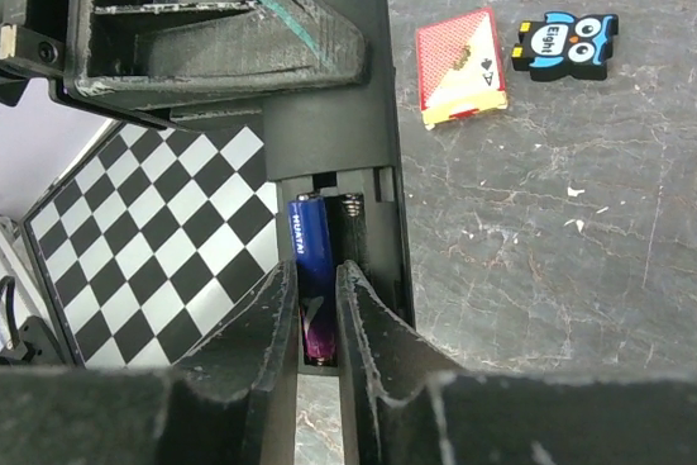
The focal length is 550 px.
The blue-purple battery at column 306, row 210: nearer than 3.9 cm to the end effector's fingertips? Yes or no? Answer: yes
